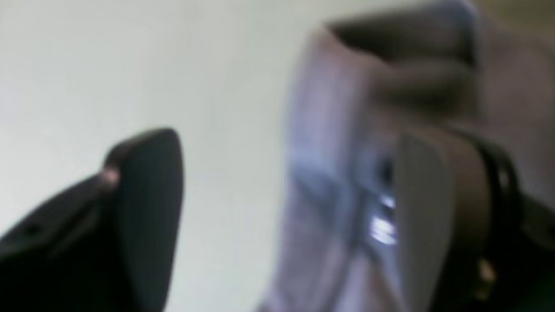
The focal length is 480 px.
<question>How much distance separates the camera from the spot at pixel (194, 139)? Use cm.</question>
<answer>Depth: 24.6 cm.</answer>
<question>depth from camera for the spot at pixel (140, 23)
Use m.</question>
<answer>Depth: 0.273 m.</answer>
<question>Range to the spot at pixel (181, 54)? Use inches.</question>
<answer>Its depth is about 10.0 in.</answer>
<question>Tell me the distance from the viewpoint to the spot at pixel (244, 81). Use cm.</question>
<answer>Roughly 22.7 cm.</answer>
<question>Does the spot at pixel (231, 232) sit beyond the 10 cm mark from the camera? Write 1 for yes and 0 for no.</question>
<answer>1</answer>
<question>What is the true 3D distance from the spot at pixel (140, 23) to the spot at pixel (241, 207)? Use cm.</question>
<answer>Around 12.4 cm.</answer>
